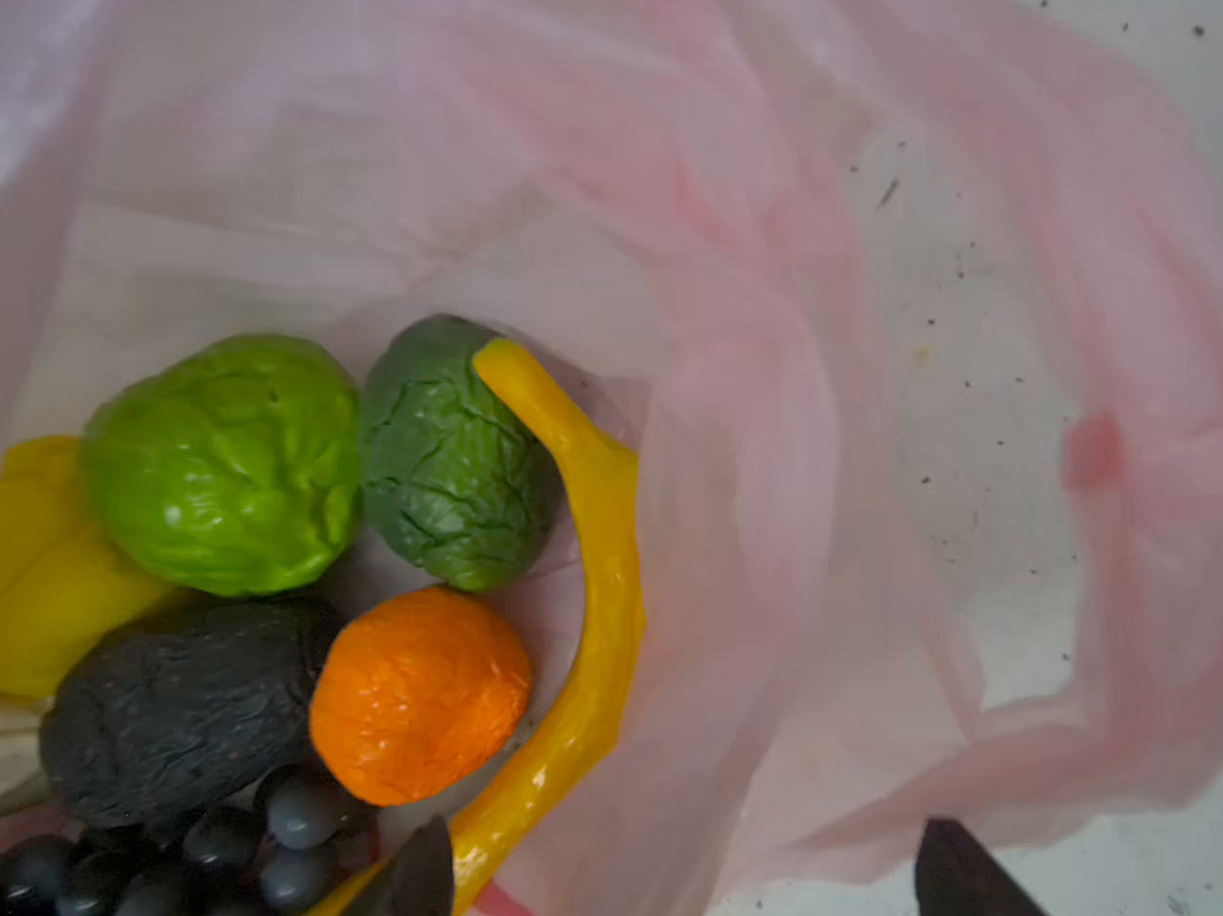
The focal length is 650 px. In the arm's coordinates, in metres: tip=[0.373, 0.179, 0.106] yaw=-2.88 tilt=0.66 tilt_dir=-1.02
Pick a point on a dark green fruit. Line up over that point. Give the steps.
Dark green fruit: pixel (458, 470)
Spot straight below the gripper: (750, 736)
Gap right in the image ≈ -0.067 m
Gap up in the image ≈ 0.066 m
Image right, in the arm's axes = (cos(yaw), sin(yaw)) = (cos(-2.88), sin(-2.88)) = (-0.966, -0.259)
Image up, in the arm's axes = (-sin(yaw), cos(yaw)) = (0.259, -0.966)
Move = gap right × image right + gap up × image up = -0.067 × (-0.966, -0.259) + 0.066 × (0.259, -0.966) = (0.082, -0.046) m
Goal = tip + move = (0.373, 0.179) + (0.082, -0.046) = (0.455, 0.133) m
Distance to move = √(0.082² + (-0.046)²) = 0.094 m
Lined up to begin with (within 0.02 m)? 0.094 ≥ 0.02, so no
